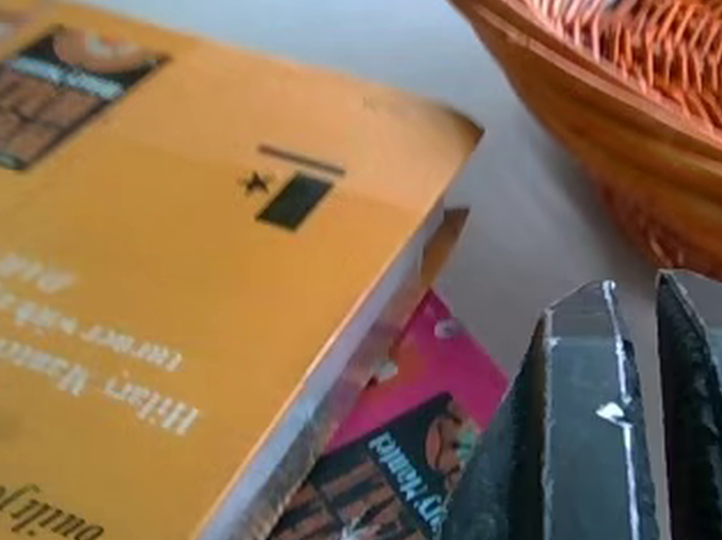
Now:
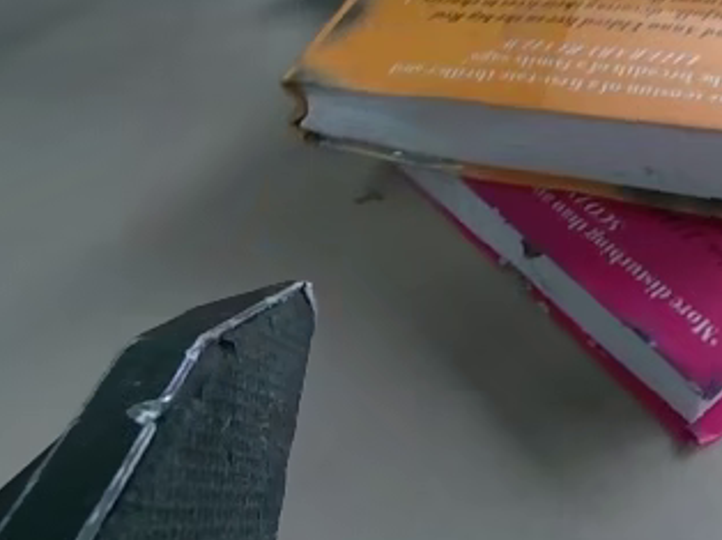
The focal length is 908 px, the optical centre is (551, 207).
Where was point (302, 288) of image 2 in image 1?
on the gripper
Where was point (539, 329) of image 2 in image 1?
out of view
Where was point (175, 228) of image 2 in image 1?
out of view
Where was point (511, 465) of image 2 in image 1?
out of view
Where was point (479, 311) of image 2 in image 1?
out of view
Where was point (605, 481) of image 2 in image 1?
out of view
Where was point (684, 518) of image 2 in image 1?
out of view
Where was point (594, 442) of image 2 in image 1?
out of view
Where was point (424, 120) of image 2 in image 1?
out of view
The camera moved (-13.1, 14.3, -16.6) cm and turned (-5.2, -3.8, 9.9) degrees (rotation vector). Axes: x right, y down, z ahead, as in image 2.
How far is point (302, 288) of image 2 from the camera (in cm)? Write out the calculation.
Match in image 1: it moves with the camera, so can't triangulate
Depth ≈ 10.0 cm
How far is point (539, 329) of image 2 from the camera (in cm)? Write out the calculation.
Match in image 1: out of view, so can't triangulate
Depth ≈ 22.6 cm
